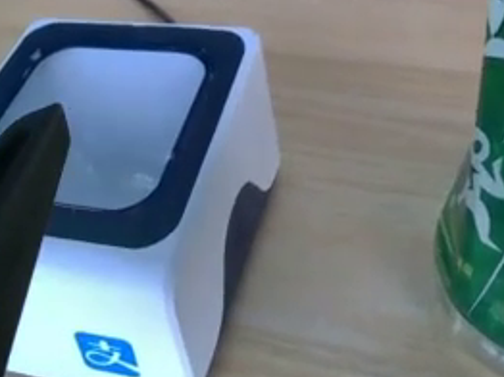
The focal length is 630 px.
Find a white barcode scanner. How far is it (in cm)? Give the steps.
Location: (158, 87)
Opposite edges: (21, 372), (140, 25)
Size in pixels = sqrt((140 - 21)^2 + (372 - 25)^2) = 367 px
Real size ≈ 12.1 cm
Depth = focal length * real size / size in pixels = 630 * 12.1 / 367 = 20.8 cm
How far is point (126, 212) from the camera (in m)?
0.17
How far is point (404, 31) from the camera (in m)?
0.34
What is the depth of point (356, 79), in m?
0.31
